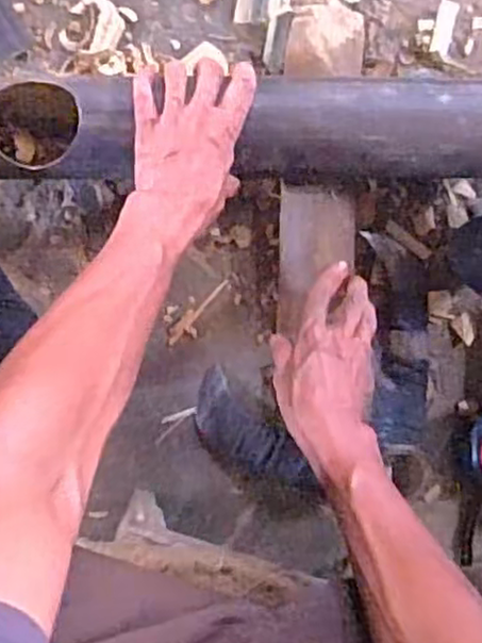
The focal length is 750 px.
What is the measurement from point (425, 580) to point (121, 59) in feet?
1.583

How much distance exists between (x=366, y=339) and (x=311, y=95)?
0.205 m

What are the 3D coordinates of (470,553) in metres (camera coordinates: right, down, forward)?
(0.221, 0.221, 0.734)

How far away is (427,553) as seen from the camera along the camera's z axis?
0.475 metres

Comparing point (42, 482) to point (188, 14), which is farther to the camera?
point (188, 14)

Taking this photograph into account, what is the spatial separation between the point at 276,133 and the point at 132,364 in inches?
9.70

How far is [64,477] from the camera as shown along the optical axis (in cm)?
36.0

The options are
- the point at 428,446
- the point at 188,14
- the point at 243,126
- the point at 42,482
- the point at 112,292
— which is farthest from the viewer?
the point at 428,446

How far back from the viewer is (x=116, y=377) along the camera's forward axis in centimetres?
41.2

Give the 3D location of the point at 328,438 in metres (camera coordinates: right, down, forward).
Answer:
(0.063, 0.083, 0.547)

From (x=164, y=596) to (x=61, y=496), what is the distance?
0.759 ft

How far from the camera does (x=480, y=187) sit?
70.5 cm

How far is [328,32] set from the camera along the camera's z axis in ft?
2.076

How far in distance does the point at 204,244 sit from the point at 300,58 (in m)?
0.184

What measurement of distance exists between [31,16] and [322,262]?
0.331 m

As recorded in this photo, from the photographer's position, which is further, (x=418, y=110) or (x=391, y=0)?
(x=391, y=0)

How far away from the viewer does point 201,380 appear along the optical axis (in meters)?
0.693

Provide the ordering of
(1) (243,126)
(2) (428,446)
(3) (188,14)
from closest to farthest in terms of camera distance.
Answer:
(1) (243,126) < (3) (188,14) < (2) (428,446)

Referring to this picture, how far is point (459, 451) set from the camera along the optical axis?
2.365 feet

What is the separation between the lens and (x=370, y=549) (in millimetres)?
481

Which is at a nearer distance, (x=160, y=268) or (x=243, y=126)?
(x=160, y=268)

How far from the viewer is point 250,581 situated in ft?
1.891

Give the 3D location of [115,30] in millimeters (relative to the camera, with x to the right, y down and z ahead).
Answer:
(-111, -257, 647)
